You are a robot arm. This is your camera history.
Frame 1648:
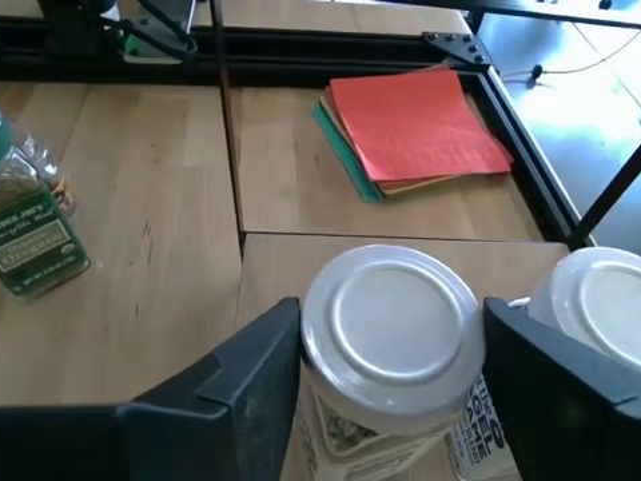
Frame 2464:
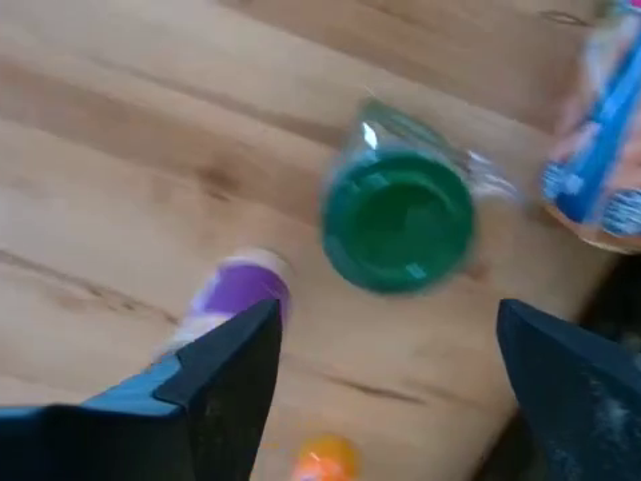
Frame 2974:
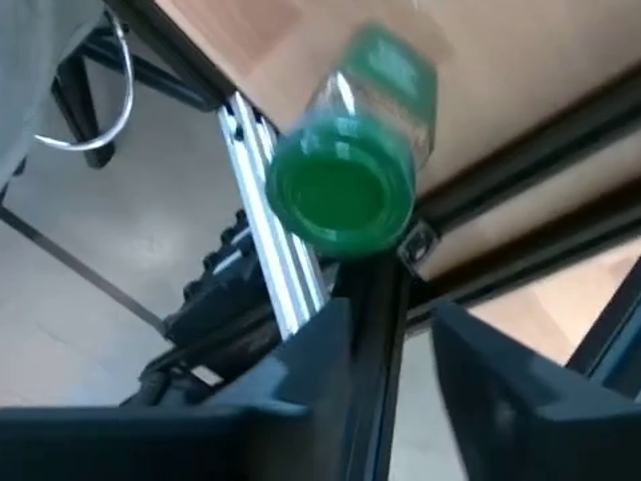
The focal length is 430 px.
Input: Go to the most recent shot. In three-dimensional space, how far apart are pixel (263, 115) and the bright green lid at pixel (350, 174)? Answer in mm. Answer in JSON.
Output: {"answer_mm": 112}
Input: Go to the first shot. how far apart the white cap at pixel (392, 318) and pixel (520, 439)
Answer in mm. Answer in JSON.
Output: {"answer_mm": 35}
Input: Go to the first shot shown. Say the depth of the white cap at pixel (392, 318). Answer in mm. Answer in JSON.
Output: {"answer_mm": 99}
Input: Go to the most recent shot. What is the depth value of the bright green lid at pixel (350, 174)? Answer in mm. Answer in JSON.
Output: {"answer_mm": 139}
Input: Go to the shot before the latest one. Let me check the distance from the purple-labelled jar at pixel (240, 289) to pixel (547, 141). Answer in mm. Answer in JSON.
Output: {"answer_mm": 167}
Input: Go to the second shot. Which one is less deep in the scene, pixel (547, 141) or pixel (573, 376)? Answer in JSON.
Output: {"answer": "pixel (573, 376)"}
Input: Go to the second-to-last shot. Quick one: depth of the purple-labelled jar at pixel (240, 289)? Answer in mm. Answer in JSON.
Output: {"answer_mm": 206}
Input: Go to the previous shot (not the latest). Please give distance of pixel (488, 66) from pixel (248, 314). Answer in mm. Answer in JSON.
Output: {"answer_mm": 172}
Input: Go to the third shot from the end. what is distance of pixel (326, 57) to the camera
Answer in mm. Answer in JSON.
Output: {"answer_mm": 430}
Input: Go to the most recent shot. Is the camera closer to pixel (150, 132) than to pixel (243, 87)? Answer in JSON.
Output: {"answer": false}
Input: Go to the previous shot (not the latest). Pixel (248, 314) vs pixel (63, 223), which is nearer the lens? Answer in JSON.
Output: {"answer": "pixel (248, 314)"}
